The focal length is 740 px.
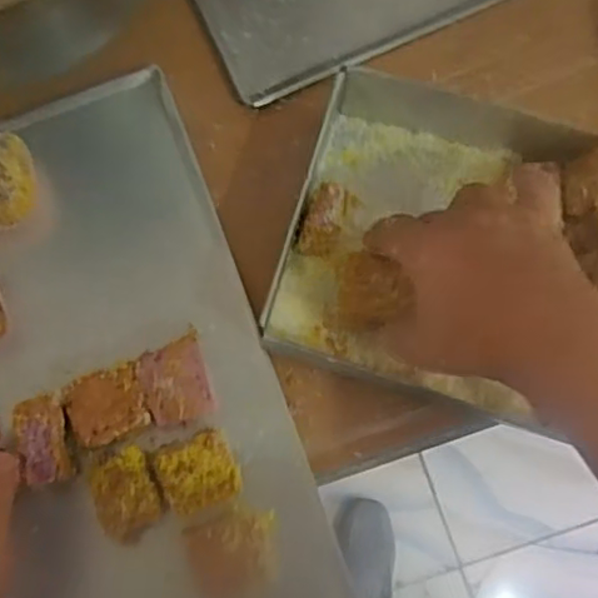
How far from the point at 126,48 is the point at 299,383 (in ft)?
0.768

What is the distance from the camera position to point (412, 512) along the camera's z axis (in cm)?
122.7

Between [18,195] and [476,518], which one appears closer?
[18,195]

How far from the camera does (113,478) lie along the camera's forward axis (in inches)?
15.50

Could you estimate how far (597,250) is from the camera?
1.417ft

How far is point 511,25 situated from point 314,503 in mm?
319

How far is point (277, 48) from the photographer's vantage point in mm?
480

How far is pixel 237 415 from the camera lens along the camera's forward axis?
1.405ft

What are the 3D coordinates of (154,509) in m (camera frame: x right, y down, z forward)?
(-0.080, 0.117, 0.395)

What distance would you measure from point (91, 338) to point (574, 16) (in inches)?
14.04

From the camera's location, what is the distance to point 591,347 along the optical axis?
31.5cm

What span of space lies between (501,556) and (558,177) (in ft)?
3.041

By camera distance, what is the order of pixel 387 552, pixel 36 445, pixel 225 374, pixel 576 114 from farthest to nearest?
pixel 387 552
pixel 576 114
pixel 225 374
pixel 36 445

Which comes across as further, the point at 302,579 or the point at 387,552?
the point at 387,552

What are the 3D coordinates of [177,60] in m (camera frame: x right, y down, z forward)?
(-0.077, -0.145, 0.478)

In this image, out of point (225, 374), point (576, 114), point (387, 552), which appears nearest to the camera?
point (225, 374)

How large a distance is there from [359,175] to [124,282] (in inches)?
6.18

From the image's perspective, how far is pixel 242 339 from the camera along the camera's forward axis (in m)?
0.434

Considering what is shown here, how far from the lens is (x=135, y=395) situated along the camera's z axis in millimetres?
408

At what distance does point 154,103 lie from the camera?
472 millimetres

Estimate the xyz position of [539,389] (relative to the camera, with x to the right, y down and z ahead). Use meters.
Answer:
(0.102, 0.040, 0.323)

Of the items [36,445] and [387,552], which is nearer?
[36,445]
